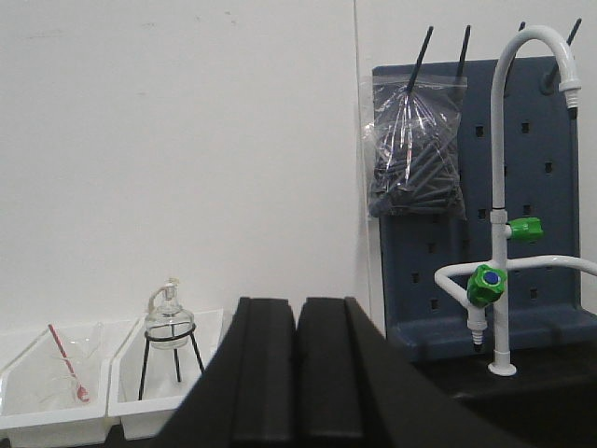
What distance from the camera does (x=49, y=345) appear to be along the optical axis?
0.80 m

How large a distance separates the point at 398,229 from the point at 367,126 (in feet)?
0.66

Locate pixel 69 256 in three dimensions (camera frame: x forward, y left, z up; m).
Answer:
(0.851, 0.416, -0.083)

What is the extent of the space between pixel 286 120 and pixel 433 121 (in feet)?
0.87

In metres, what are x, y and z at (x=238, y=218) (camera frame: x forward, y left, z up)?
(0.877, 0.112, -0.016)

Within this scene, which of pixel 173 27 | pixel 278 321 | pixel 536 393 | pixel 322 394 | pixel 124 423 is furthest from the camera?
pixel 173 27

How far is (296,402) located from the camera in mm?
79

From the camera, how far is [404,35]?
0.88 meters

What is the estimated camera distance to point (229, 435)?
69 mm

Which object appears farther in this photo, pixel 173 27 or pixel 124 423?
pixel 173 27

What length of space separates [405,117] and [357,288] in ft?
1.12

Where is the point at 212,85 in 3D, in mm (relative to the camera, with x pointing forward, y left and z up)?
(845, 155, 228)

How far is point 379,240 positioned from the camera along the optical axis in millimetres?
898

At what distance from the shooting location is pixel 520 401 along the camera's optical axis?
2.431ft

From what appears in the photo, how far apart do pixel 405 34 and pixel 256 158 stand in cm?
36.6

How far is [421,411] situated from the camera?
2.81 inches

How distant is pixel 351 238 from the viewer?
905mm

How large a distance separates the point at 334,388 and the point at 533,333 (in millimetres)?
891

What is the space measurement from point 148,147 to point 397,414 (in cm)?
83.7

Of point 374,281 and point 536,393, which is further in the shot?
point 374,281

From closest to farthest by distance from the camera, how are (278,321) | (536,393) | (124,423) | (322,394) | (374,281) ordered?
(322,394), (278,321), (124,423), (536,393), (374,281)

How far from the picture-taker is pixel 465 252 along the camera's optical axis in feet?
2.96

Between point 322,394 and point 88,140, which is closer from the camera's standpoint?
point 322,394
